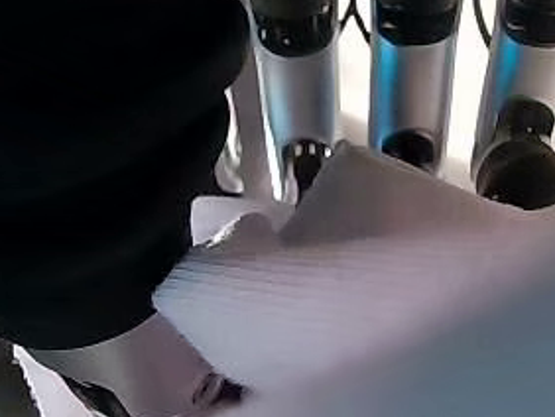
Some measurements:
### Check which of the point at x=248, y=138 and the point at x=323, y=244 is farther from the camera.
point at x=248, y=138

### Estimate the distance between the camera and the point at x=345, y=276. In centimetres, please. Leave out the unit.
7.3

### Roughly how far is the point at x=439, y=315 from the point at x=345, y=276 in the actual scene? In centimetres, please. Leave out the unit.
1.2

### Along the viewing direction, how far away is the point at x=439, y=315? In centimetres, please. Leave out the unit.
6.7

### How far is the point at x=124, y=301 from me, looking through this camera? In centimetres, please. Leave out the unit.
7.7

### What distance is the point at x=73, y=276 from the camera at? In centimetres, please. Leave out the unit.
6.9

